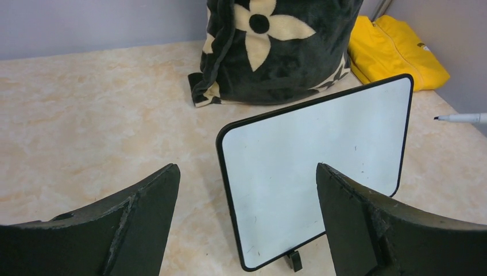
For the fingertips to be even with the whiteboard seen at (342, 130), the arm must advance 0.130m.
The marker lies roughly 0.217m from the fingertips.
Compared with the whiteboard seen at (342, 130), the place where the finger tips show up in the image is lower.
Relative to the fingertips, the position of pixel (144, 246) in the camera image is lower.
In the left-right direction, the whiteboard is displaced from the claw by 0.121m to the right.
